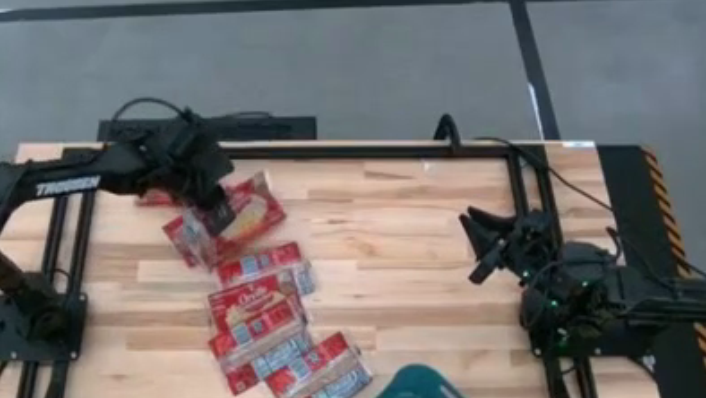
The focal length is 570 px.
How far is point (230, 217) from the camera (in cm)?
94.9
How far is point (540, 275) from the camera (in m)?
0.859
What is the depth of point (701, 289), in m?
0.840
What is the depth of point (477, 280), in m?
0.860
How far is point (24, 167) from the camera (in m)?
0.722
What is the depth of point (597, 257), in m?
0.784
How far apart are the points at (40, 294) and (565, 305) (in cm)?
80.2
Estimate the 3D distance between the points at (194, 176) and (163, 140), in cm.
9.1
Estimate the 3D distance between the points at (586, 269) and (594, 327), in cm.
18.9
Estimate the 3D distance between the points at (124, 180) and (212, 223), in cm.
18.7
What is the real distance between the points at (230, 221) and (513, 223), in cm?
46.0
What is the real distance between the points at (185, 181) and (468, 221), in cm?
46.0
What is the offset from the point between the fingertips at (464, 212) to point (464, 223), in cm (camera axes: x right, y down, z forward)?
-0.5, 1.8, -1.8
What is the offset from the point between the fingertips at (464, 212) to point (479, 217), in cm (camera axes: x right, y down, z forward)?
2.5, 0.9, 0.5
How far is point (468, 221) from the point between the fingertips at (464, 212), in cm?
3.0
